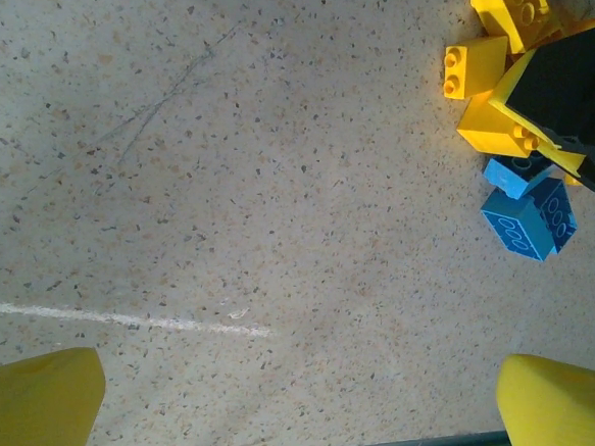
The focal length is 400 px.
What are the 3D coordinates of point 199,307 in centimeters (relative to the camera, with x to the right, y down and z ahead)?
(-5.3, 4.6, 21.5)

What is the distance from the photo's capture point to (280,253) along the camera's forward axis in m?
0.23

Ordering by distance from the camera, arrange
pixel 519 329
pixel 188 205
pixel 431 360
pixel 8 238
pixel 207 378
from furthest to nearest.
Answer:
pixel 519 329 > pixel 431 360 > pixel 207 378 > pixel 188 205 > pixel 8 238

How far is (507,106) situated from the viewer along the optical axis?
223 mm

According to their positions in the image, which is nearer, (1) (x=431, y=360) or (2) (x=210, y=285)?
(2) (x=210, y=285)

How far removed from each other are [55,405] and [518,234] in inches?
12.67

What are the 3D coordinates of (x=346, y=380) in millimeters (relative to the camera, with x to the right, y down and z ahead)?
(36, 115, 290)

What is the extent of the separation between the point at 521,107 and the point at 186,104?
0.17 meters

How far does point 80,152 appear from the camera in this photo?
0.550 feet

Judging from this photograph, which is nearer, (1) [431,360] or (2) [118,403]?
(2) [118,403]

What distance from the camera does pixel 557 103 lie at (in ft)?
0.67

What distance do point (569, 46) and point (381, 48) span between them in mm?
96

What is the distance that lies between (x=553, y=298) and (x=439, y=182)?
242 millimetres

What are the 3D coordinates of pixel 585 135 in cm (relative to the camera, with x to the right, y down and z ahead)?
(14.0, -4.3, 19.3)

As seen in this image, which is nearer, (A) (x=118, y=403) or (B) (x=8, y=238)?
(B) (x=8, y=238)

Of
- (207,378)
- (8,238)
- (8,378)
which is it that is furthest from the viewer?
(207,378)

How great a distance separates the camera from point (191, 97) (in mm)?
184

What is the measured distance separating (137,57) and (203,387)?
178mm

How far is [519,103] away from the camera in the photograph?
0.21 m

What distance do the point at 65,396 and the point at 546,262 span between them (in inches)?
16.73

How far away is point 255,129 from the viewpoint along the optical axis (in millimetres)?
204

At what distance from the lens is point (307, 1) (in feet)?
0.65

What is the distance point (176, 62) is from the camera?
0.581 feet
